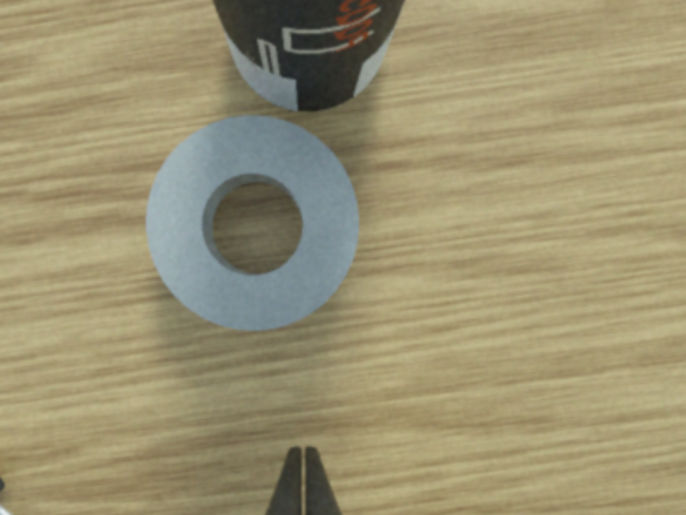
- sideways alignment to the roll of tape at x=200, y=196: 3.2 centimeters left.
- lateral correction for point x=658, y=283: Right.
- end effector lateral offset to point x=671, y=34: 12.3 centimeters right.
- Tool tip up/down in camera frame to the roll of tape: Up.
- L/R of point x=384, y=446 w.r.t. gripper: Right.
